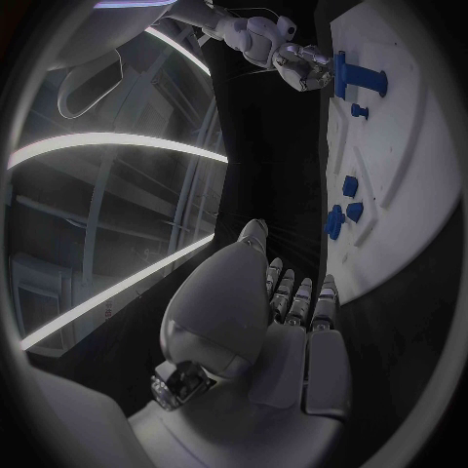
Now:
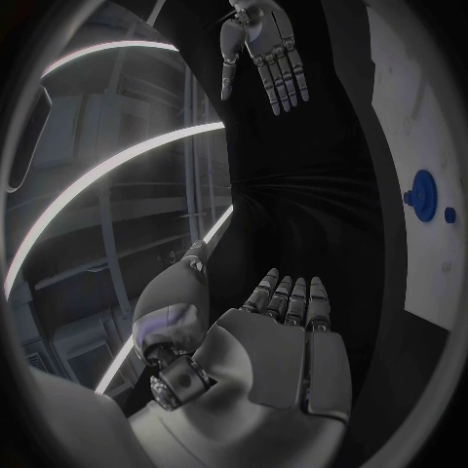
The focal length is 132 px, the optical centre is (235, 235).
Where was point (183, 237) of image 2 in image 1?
[162, 241]
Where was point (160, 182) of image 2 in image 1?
[157, 182]
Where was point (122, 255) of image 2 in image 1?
[101, 226]
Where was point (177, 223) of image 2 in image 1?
[160, 226]
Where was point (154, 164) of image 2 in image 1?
[158, 163]
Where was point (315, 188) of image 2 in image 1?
[287, 241]
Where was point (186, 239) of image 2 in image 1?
[164, 245]
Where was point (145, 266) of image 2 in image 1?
[118, 249]
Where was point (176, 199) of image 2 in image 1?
[167, 204]
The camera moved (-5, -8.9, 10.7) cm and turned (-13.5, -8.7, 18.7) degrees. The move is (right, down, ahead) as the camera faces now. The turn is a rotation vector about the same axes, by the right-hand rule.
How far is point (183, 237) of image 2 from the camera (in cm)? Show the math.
Same point in image 1: (162, 241)
Lens distortion: too large to triangulate
Estimated depth ≈ 232.0 cm
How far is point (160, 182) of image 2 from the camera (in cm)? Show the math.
Same point in image 1: (157, 182)
Lens distortion: too large to triangulate
Estimated depth ≈ 187.7 cm
